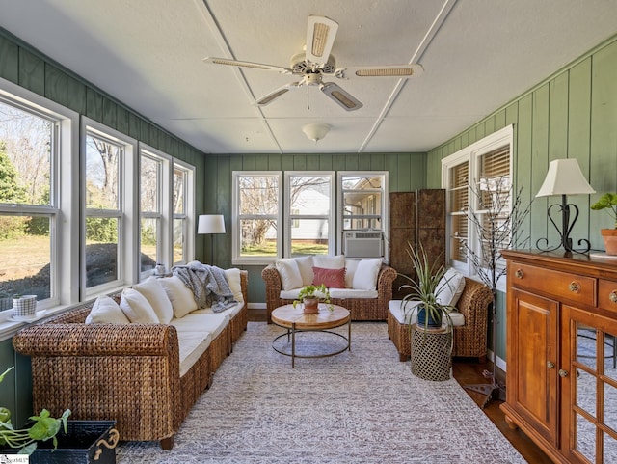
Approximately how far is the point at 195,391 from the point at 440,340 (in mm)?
2009

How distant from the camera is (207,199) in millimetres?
5465

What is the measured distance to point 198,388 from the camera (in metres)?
2.47

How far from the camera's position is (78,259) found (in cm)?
259

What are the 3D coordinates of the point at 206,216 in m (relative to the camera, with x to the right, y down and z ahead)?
(-1.45, -0.22, 4.77)

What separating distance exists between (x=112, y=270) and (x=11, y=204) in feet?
3.97

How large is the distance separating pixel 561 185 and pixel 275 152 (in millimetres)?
4008

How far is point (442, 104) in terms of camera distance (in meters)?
3.11

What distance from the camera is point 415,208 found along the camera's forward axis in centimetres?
472

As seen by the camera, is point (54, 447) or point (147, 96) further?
point (147, 96)

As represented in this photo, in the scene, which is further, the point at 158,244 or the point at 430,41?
the point at 158,244

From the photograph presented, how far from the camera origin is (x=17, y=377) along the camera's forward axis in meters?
2.03

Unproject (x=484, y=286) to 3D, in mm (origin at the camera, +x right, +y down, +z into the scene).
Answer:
(1677, 515, 3189)

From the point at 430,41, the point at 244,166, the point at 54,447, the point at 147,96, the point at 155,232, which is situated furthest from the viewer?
the point at 244,166

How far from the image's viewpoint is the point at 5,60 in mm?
1970

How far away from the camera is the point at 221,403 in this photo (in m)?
2.49

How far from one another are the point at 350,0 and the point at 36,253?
8.44 feet

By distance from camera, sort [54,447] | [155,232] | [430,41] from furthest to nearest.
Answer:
[155,232] > [430,41] > [54,447]

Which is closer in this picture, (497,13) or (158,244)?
(497,13)

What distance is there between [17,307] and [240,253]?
3.49 meters

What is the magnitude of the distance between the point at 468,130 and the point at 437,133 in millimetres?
359

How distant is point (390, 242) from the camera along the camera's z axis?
4789mm

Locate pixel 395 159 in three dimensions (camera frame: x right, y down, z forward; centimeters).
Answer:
(139, -115, 532)
